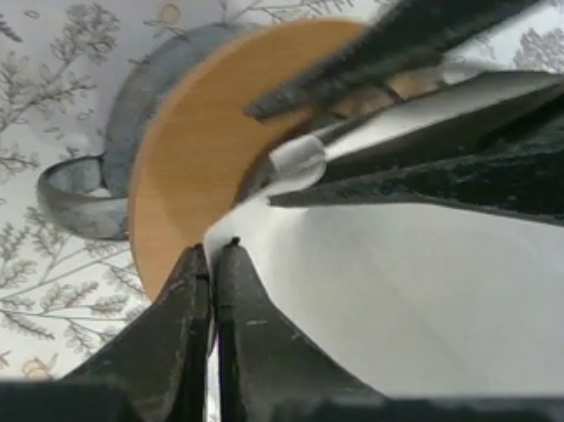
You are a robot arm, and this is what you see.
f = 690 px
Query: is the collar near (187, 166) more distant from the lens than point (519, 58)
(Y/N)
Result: N
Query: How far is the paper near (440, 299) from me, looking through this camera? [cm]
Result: Around 18.9 cm.
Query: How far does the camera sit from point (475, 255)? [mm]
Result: The camera is 185 mm from point (475, 255).
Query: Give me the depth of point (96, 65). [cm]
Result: 27.8 cm from the camera.
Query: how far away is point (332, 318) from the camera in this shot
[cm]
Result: Depth: 18.3 cm.
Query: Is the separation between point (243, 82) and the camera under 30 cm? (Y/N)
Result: Y
